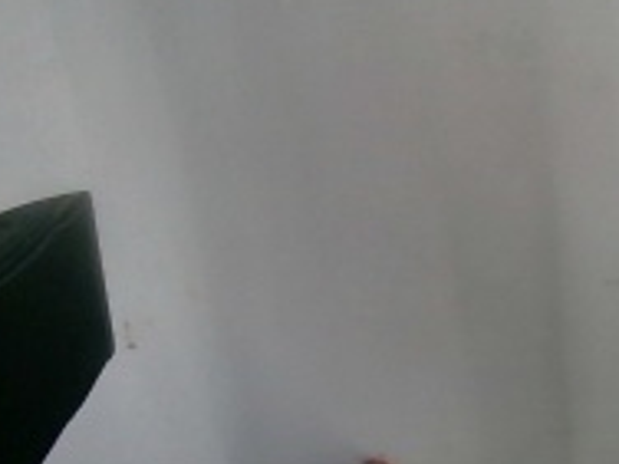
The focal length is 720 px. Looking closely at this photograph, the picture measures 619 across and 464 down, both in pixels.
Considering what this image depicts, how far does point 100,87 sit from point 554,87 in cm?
13.6

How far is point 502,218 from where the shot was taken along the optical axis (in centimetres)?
20.8

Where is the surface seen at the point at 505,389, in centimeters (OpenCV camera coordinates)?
(6.3, 5.0, 22.6)

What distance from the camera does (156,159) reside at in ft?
0.747

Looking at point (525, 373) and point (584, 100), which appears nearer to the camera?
point (584, 100)

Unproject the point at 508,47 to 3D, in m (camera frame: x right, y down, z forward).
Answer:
(0.055, -0.051, 0.192)

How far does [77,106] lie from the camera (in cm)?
22.8

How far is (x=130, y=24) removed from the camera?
21.5 cm

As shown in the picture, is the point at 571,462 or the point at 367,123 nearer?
the point at 367,123

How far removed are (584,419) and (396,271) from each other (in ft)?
0.252

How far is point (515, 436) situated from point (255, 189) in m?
0.116

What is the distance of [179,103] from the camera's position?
22.0 cm

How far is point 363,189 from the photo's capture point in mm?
215

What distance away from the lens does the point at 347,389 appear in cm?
23.9

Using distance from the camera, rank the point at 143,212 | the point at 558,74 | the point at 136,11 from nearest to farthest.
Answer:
1. the point at 558,74
2. the point at 136,11
3. the point at 143,212

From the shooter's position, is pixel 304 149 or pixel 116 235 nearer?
pixel 304 149

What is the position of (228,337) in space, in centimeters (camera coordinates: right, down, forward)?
(-2.6, 3.5, 24.3)

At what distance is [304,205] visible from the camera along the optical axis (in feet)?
0.726

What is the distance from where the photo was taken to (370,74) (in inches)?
8.00

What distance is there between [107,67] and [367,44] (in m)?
0.080

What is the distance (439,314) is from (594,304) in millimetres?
47

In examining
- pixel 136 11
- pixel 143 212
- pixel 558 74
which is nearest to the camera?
pixel 558 74

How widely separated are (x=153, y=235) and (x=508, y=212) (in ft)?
0.370
